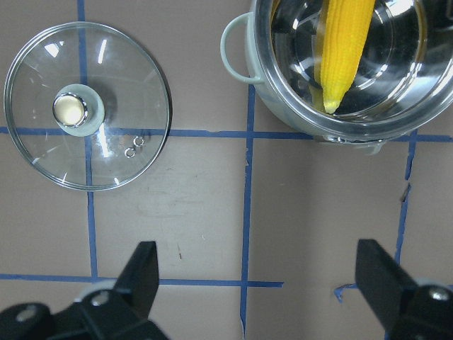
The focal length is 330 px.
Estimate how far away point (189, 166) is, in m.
0.498
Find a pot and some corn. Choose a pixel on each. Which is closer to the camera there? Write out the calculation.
Pot: at (400, 90), depth ≈ 41.4 cm
Corn: at (348, 20), depth ≈ 36.4 cm
Depths: 36.4 < 41.4
Answer: corn
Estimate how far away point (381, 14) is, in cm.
42.9
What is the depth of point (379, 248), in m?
0.132
